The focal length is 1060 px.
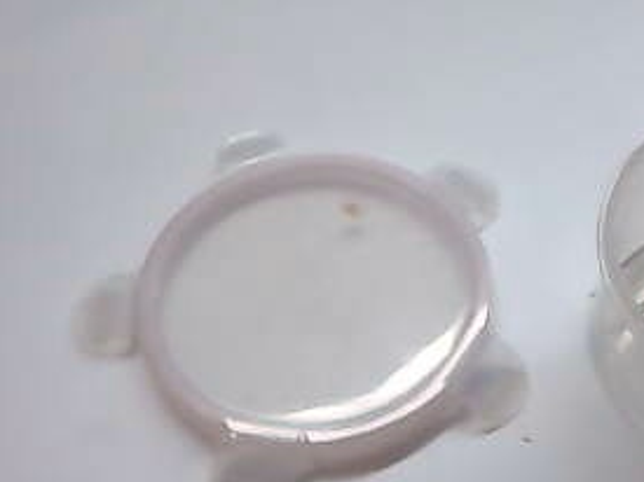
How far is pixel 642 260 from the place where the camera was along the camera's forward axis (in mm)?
483

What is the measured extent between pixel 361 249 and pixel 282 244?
0.038 metres

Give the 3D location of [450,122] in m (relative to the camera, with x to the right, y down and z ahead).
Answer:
(0.067, -0.061, 0.543)

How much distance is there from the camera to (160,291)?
1.607 ft

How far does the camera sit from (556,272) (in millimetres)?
483

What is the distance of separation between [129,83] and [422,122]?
0.160 m

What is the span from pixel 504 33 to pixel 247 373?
24.8 cm

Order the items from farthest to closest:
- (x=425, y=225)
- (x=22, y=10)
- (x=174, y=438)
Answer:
(x=22, y=10) → (x=425, y=225) → (x=174, y=438)

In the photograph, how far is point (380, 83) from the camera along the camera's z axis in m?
0.564

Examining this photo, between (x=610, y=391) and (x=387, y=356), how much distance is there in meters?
0.095

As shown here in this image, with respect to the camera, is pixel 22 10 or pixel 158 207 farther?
pixel 22 10

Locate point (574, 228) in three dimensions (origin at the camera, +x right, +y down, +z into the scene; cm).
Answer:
(12.0, -0.6, 49.8)

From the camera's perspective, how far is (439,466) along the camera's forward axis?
431mm

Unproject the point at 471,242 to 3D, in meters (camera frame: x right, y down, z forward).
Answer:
(0.070, 0.001, 0.492)

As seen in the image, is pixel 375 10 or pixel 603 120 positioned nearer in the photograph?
pixel 603 120

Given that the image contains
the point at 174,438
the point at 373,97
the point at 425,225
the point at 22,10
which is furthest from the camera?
the point at 22,10

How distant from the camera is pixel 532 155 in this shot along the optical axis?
20.73 inches

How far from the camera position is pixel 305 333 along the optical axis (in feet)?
1.549

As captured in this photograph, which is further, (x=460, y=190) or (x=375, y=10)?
(x=375, y=10)

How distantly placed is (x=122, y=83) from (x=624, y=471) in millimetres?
327

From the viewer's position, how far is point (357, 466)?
1.424ft

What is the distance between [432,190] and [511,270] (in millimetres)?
57

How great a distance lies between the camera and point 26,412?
46.0 centimetres
